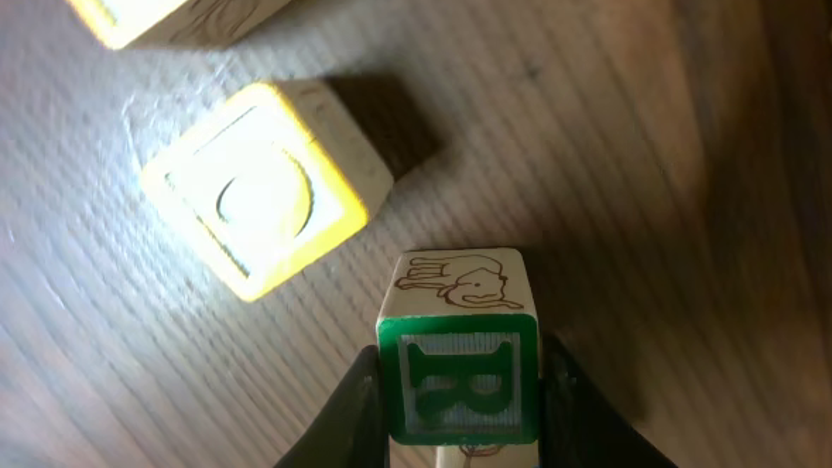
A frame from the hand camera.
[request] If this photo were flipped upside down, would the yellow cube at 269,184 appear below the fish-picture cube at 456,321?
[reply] Yes
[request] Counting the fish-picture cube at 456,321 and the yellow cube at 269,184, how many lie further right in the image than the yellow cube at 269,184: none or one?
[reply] One
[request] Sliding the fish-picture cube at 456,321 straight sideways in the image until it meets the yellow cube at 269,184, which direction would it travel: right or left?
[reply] Left
